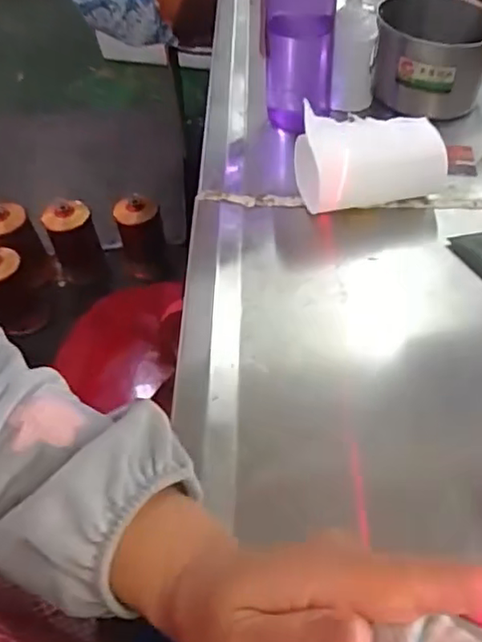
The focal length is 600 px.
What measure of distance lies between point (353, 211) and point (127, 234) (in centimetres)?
89.4

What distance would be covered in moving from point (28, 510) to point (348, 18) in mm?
550

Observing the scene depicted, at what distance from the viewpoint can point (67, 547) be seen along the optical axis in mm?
289

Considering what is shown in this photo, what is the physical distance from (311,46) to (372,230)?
197 millimetres

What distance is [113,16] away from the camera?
1.25 meters

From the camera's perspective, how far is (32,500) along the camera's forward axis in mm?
290

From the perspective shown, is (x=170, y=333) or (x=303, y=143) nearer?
(x=303, y=143)

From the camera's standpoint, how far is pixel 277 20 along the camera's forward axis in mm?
625

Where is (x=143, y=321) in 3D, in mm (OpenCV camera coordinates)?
(-135, 0, 894)

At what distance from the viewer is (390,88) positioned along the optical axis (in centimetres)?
65.1

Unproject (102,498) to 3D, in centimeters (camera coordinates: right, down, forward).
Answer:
(-6.2, 8.1, 29.1)

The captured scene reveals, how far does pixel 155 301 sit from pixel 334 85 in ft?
1.27

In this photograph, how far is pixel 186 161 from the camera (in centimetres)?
167.1

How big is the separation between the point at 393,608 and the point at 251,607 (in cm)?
5.5

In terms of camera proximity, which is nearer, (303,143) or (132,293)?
(303,143)

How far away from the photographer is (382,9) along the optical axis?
670 mm

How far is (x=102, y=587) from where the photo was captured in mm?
293

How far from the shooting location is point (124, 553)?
0.29 m

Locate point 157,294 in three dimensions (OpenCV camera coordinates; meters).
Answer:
(-0.113, -0.039, 0.878)

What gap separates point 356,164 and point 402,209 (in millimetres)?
63
